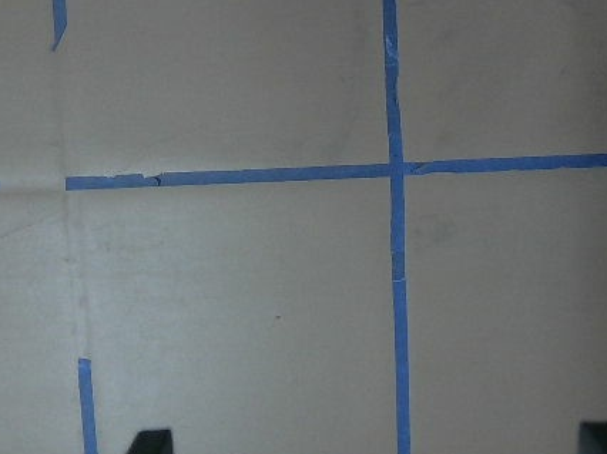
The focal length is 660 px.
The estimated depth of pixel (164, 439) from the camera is 0.14 meters.
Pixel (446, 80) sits 0.48 meters from the camera.
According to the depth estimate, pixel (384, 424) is 0.52 meters from the camera.
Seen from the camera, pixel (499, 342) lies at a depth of 0.51 meters.
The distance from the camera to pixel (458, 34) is 0.48 meters.
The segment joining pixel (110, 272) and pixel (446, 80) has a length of 0.29 meters.
